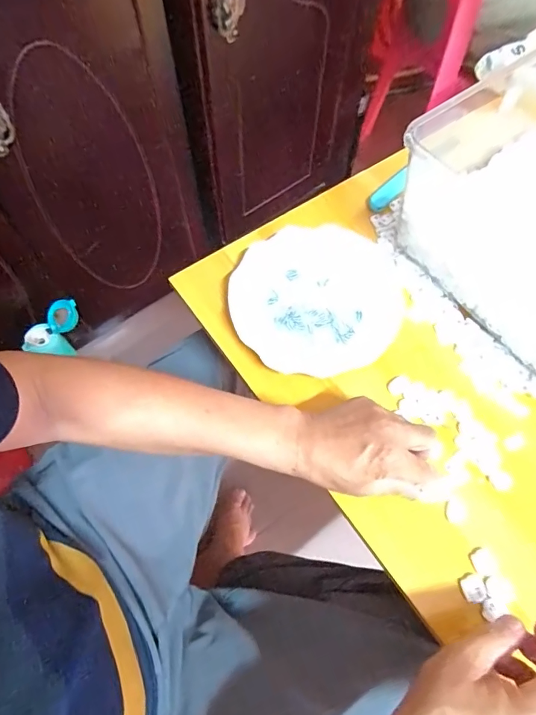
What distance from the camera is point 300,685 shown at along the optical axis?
375mm

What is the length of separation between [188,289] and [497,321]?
0.344 m

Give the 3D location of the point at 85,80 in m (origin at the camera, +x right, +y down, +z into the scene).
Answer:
(-0.247, -0.369, 0.622)

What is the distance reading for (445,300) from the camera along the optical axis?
0.499 meters

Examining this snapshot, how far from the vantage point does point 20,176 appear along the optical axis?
639mm

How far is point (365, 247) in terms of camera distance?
523 mm

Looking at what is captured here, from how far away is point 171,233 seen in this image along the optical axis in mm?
1046

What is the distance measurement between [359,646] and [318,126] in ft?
3.024

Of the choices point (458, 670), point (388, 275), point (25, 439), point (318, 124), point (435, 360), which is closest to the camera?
point (458, 670)

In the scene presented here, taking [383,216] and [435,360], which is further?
[383,216]

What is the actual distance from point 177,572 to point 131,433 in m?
0.216

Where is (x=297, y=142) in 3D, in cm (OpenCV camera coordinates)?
(5.8, -43.2, 93.5)

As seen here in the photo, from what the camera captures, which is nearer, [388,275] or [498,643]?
[498,643]

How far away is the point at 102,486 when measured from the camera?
47.2cm

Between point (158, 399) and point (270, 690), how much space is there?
29.7 cm

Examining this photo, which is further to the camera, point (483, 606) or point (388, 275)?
point (388, 275)

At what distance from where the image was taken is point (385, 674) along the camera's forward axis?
0.365 metres

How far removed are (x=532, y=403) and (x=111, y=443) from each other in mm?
415

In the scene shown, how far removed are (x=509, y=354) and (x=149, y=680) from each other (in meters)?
0.487

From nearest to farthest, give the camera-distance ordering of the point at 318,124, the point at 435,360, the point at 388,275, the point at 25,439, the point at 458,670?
the point at 458,670, the point at 25,439, the point at 435,360, the point at 388,275, the point at 318,124

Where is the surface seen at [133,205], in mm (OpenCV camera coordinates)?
(-236, -259, 779)

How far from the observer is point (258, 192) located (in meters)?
0.997

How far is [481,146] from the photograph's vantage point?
587mm
